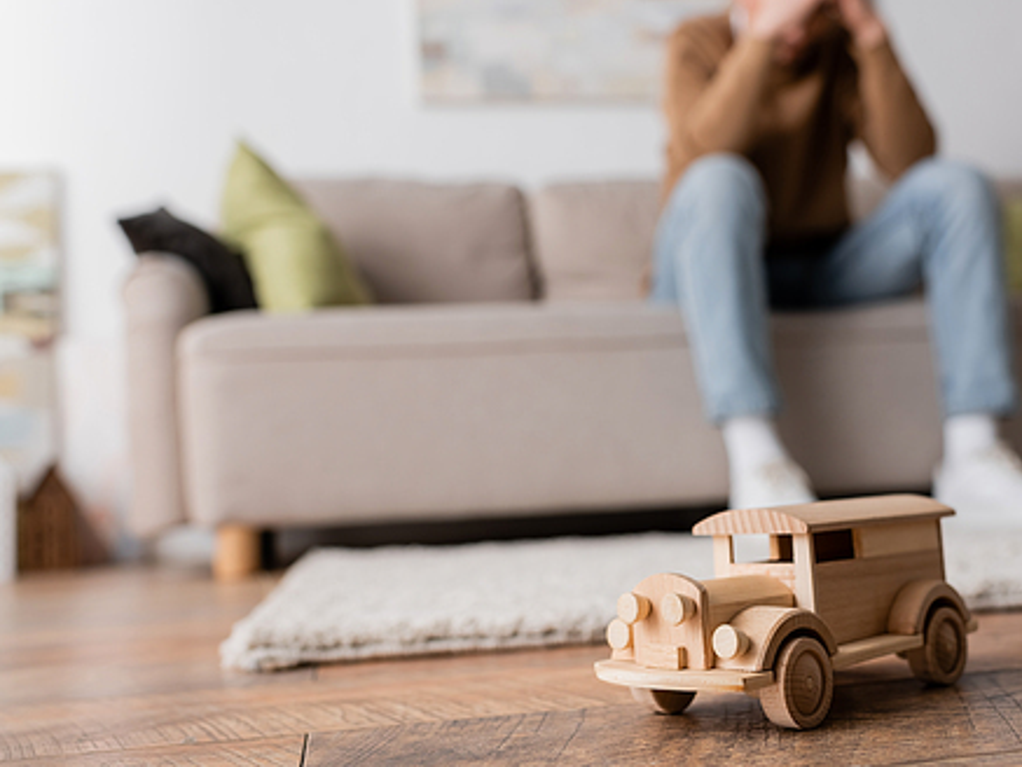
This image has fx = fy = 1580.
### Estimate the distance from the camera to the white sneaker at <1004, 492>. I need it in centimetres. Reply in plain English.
About 276 centimetres.

